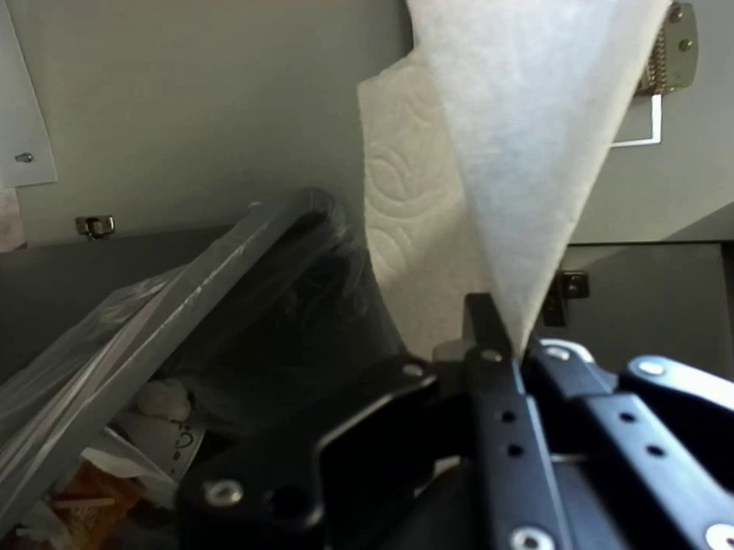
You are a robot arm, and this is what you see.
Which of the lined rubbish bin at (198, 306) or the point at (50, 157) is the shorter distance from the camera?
the lined rubbish bin at (198, 306)

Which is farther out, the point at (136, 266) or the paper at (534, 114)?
the point at (136, 266)

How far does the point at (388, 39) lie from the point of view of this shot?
15.8 inches

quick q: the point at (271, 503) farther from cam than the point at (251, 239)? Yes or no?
no

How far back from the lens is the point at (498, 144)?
5.6 inches

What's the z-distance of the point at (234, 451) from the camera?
3.8 inches

